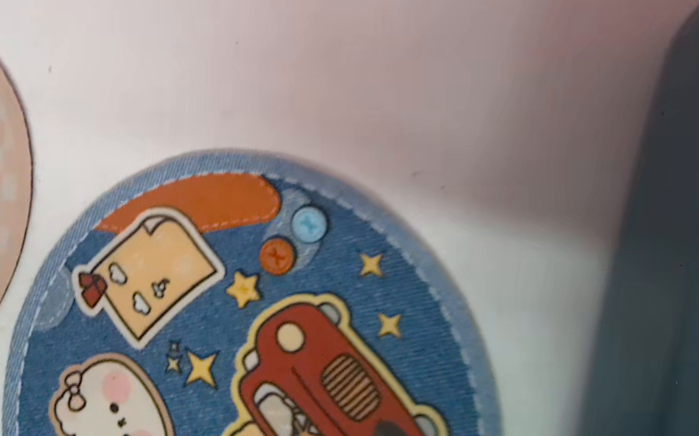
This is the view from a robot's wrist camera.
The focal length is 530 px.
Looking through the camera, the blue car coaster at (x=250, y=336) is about 8 inches away.
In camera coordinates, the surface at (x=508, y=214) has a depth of 9 inches.
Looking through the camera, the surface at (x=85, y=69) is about 8 inches away.
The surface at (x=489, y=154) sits 9 inches from the camera.
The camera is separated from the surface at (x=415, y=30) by 9 inches.
